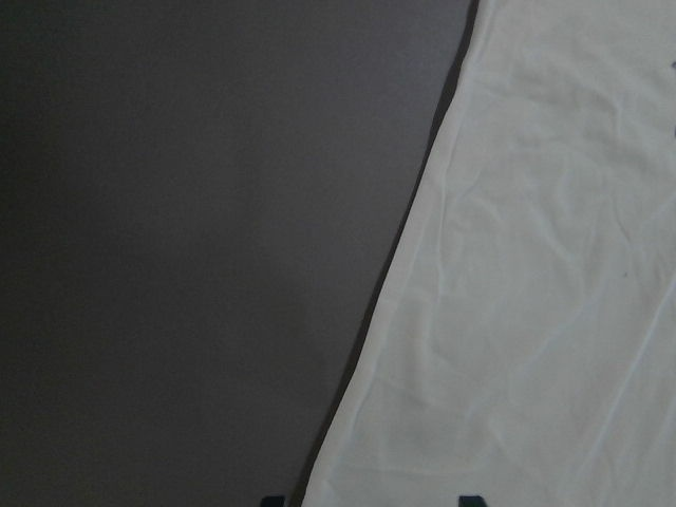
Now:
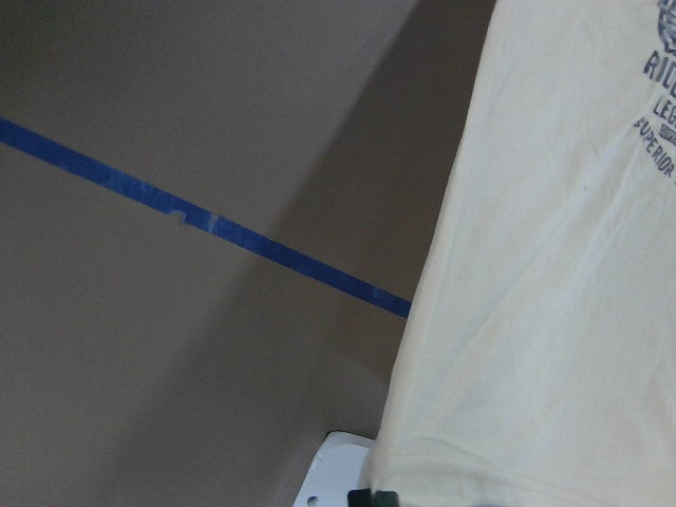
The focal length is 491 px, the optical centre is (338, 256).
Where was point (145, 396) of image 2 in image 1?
out of view
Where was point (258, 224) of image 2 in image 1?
out of view
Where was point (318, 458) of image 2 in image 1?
out of view
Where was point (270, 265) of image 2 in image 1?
out of view
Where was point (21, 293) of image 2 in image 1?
out of view
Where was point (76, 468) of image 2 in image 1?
out of view
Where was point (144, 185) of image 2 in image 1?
out of view
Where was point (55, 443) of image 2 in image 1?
out of view
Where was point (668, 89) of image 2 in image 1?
out of view
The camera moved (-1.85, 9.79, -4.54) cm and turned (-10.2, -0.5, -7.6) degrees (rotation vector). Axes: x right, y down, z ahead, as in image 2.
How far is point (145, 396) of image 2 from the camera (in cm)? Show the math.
Match in image 1: out of view, so can't triangulate
Depth by eye ≈ 25.8 cm
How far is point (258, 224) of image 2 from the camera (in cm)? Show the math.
Match in image 1: out of view, so can't triangulate
Depth by eye ≈ 25.9 cm
